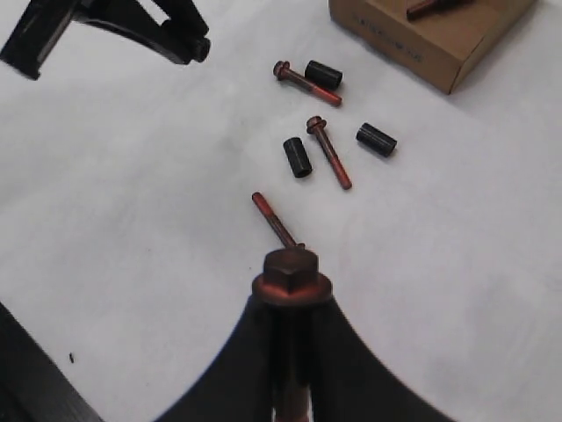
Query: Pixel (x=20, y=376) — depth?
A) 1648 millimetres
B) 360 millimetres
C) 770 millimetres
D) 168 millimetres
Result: B
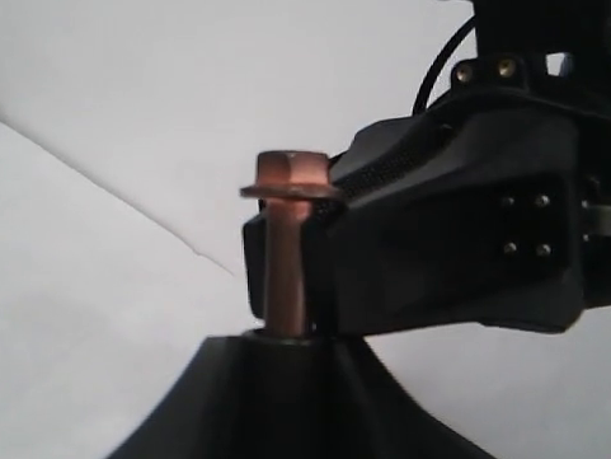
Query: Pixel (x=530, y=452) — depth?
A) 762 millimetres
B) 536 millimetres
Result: A
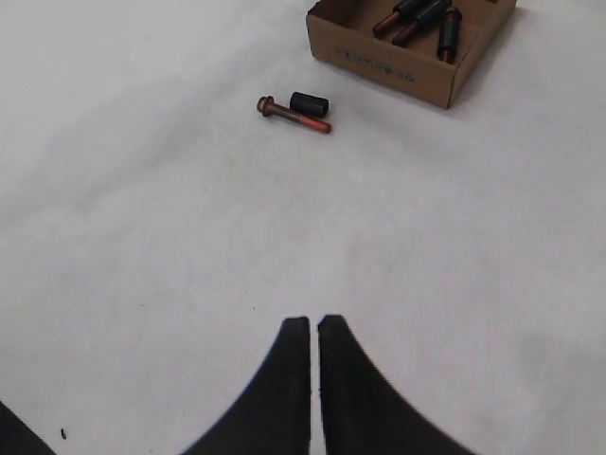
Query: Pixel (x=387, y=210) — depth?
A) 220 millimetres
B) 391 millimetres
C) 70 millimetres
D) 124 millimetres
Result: B
